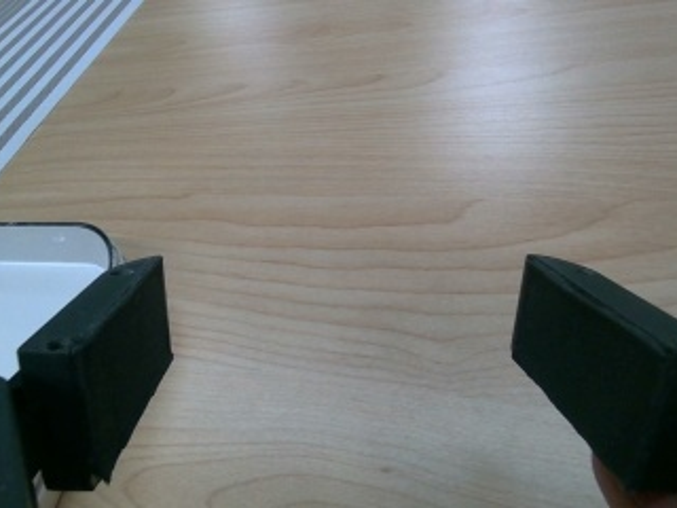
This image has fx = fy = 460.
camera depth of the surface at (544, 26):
27 cm
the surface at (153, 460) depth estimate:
15 cm
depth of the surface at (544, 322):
9 cm
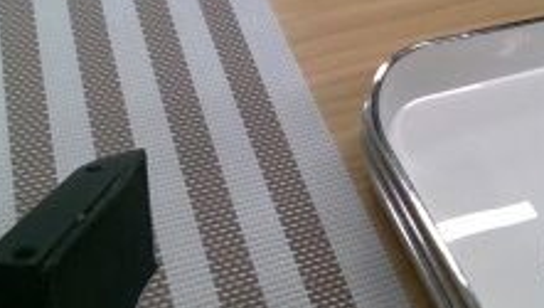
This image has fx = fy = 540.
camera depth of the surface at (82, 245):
7 cm
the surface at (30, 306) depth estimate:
7 cm
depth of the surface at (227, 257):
15 cm
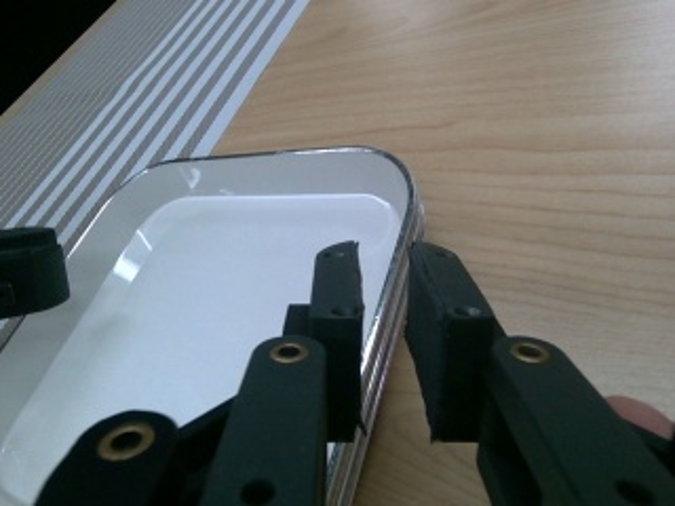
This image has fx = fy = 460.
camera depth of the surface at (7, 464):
18 cm
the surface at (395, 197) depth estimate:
17 cm
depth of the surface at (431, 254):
10 cm
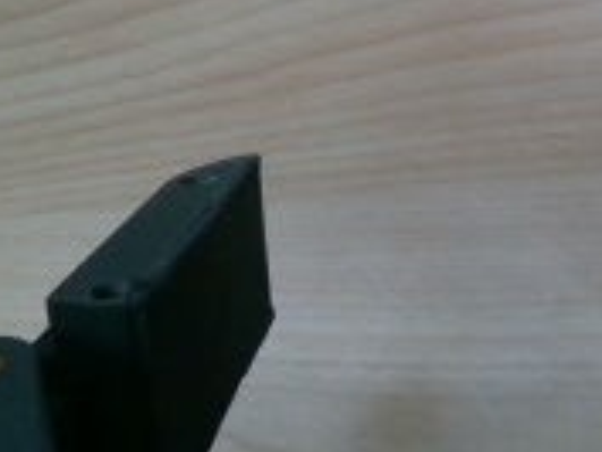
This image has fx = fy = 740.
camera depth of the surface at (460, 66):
15 cm
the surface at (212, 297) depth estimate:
9 cm
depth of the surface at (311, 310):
14 cm
